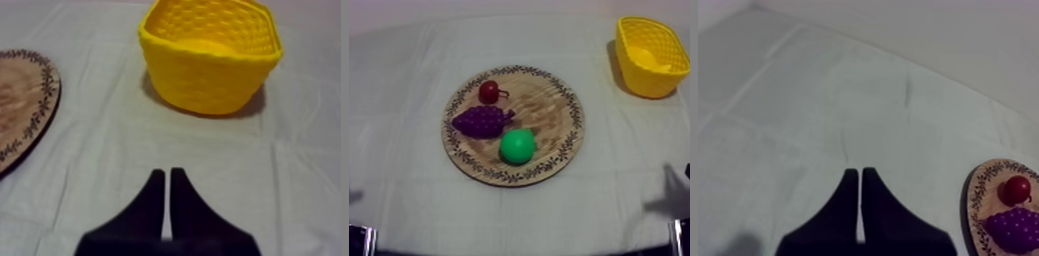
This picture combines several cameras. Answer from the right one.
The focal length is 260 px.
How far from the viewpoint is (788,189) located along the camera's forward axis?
31.1 cm

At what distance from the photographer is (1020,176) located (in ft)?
1.295

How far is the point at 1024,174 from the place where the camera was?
46.8cm

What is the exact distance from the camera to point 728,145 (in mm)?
330

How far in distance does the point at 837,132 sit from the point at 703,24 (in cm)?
43.4

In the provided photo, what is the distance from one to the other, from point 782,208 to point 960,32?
0.555 metres

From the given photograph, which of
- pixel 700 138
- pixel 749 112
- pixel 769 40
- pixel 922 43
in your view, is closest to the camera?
pixel 700 138

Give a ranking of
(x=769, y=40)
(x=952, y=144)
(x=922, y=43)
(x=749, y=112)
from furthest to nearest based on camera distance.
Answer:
1. (x=922, y=43)
2. (x=769, y=40)
3. (x=952, y=144)
4. (x=749, y=112)

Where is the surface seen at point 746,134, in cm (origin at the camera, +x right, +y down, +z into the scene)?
(-17.6, 0.9, 35.3)

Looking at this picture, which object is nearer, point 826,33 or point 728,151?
point 728,151

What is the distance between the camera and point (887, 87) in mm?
543

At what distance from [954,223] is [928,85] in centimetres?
34.8

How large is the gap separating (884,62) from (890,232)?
58.3 cm

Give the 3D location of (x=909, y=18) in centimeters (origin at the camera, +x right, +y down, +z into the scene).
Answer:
(10.2, -26.9, 60.5)

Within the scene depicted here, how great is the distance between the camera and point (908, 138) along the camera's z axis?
1.475 ft

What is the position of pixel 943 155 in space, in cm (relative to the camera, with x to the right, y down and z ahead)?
(13.0, 4.8, 44.4)

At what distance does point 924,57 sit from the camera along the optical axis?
653 mm

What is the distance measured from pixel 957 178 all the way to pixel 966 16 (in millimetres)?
392

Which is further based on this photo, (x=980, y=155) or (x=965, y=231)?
(x=980, y=155)

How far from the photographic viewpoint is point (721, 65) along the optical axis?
1.466 ft

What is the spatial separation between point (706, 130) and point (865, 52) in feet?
1.359

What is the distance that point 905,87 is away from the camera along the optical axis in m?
0.564

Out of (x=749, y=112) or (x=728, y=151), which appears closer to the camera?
(x=728, y=151)
